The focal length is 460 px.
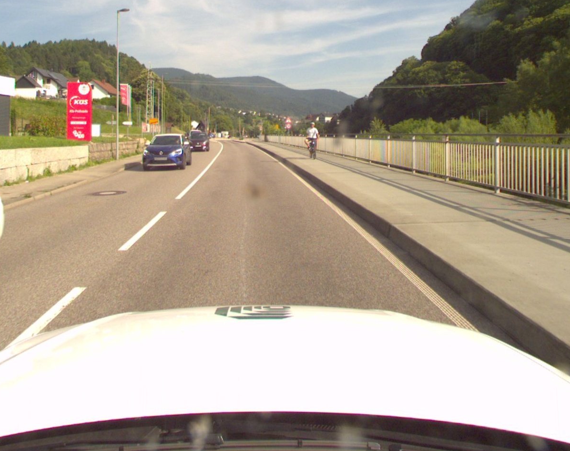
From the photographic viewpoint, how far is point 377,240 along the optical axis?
6.59m

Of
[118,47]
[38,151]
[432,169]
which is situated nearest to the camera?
[432,169]

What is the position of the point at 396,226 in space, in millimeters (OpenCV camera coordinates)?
(1510, -18, 6676)

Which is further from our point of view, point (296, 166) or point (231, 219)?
point (296, 166)

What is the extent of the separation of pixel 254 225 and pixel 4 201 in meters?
3.76

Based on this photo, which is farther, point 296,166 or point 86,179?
point 296,166

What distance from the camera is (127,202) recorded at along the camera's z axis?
1040cm

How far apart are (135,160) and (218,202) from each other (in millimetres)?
15925

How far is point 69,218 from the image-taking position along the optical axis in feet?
27.9

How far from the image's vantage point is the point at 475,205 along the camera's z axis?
328 inches

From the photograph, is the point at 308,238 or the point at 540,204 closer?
the point at 308,238

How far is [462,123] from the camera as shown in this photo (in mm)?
70267

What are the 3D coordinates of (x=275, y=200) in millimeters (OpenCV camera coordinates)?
(-261, -574, 10583)

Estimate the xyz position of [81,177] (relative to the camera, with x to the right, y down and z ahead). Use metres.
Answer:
(-7.27, -1.63, 15.90)

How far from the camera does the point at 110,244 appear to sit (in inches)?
253

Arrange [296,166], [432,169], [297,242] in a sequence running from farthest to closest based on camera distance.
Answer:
[296,166]
[432,169]
[297,242]

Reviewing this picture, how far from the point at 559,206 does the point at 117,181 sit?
40.9 ft

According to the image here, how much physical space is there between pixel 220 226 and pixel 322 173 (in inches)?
309

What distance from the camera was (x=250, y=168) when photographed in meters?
19.7

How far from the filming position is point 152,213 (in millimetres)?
8916

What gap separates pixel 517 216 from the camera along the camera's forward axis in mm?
7260

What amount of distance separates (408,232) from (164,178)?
36.5 ft

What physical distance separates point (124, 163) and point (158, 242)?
17.1 m
